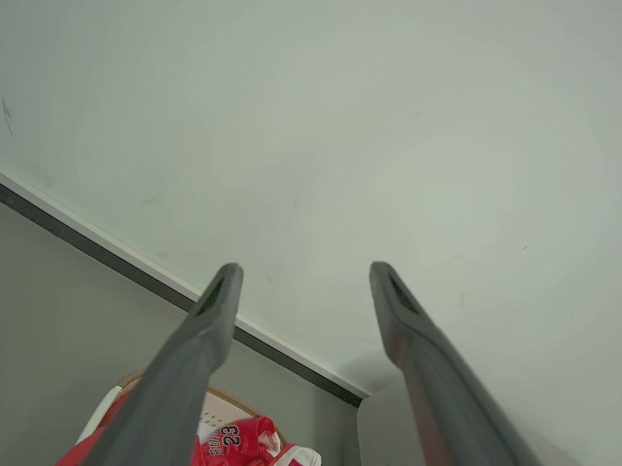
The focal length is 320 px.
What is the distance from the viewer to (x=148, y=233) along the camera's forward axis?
2.023 feet

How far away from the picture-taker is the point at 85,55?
1.537 ft

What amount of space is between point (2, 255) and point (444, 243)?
2.663 feet

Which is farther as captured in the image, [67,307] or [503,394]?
[503,394]

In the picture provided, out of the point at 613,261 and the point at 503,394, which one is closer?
the point at 613,261

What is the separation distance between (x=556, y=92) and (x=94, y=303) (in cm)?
87.3

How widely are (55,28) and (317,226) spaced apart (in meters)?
0.52

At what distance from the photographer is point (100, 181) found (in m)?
0.56

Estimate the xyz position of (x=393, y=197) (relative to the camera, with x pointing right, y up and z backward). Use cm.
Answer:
(15.1, 6.4, -58.8)

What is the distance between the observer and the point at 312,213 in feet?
1.97

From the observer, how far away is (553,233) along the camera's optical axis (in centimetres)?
62.6

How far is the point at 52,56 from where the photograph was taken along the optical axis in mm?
466

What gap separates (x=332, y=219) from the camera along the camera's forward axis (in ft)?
2.00

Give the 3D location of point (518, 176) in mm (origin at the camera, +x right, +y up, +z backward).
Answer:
(367, 100, -571)

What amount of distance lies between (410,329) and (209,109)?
523 mm

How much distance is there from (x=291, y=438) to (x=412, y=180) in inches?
23.44

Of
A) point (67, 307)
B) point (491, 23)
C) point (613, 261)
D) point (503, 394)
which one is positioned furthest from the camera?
point (503, 394)

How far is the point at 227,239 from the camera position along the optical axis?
62.6cm

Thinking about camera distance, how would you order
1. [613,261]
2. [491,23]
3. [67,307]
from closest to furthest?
[491,23] < [67,307] < [613,261]

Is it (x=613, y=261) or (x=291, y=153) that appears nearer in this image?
(x=291, y=153)

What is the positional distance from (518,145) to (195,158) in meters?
0.55

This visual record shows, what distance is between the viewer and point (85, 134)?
20.57 inches

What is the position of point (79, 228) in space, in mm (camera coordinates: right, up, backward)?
(-453, 10, -595)
